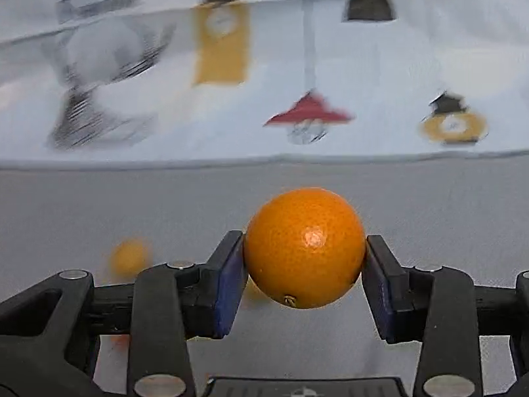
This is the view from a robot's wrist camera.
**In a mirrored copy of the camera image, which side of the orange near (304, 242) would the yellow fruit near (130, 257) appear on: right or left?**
right

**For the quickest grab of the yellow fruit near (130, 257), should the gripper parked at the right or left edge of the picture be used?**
left

